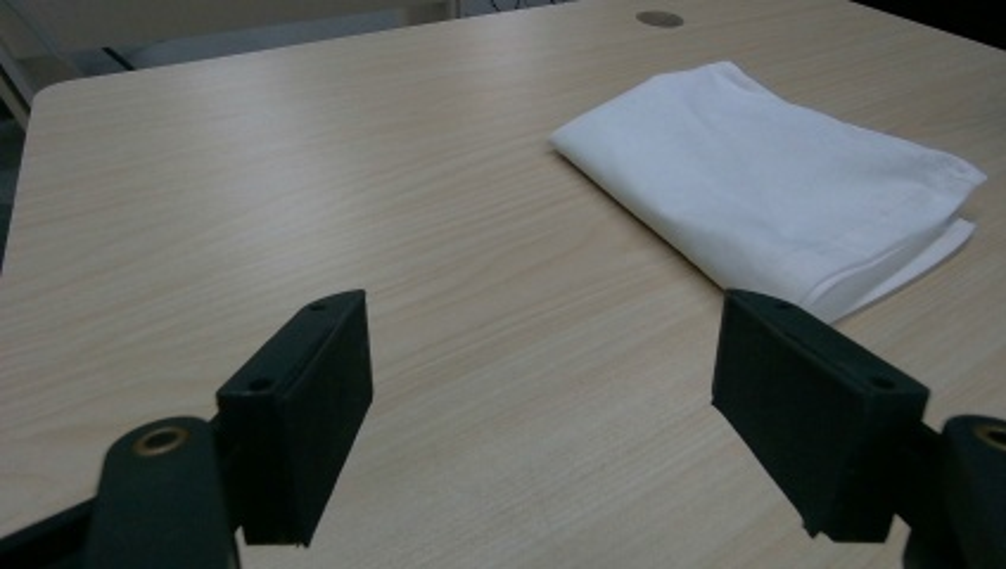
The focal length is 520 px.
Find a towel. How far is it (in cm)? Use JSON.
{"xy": [772, 183], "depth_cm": 28.9}
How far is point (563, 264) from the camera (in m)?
0.267
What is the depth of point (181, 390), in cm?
20.7
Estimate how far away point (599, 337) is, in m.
0.233
